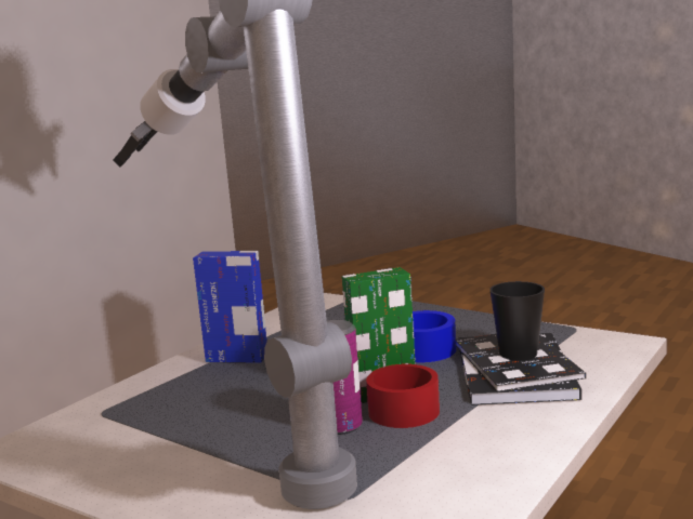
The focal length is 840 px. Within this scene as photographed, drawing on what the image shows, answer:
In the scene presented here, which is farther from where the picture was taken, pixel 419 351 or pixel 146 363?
pixel 146 363

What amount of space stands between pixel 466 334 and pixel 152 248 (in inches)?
24.01

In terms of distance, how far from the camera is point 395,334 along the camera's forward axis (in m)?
1.107

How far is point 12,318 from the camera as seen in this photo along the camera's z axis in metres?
1.331

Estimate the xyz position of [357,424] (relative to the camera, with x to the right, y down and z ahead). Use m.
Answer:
(0.014, 0.205, 1.036)

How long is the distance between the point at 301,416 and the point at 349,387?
6.40 inches

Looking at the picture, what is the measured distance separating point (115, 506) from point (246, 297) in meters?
0.419

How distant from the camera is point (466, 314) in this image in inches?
56.56

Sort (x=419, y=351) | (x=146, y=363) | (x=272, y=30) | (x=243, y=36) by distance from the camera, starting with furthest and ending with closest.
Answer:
(x=146, y=363), (x=419, y=351), (x=243, y=36), (x=272, y=30)

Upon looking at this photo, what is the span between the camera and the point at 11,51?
1.290m

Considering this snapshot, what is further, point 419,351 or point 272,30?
point 419,351

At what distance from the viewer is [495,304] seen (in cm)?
114.1

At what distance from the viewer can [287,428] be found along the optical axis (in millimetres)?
1060

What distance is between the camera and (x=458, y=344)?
4.058 ft

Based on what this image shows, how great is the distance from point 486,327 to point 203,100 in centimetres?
59.5

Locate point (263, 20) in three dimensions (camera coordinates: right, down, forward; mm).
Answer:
(-76, -221, 775)

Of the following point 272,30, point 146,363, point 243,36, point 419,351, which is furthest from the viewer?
point 146,363

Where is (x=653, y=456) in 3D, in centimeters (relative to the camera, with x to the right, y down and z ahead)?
(79.1, 50.9, 213.6)

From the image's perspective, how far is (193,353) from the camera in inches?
53.36

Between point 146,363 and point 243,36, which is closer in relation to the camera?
point 243,36

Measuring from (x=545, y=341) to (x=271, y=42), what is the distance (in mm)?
649

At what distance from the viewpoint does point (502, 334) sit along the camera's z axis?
1.147 metres

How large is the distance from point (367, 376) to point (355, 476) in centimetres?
20.2
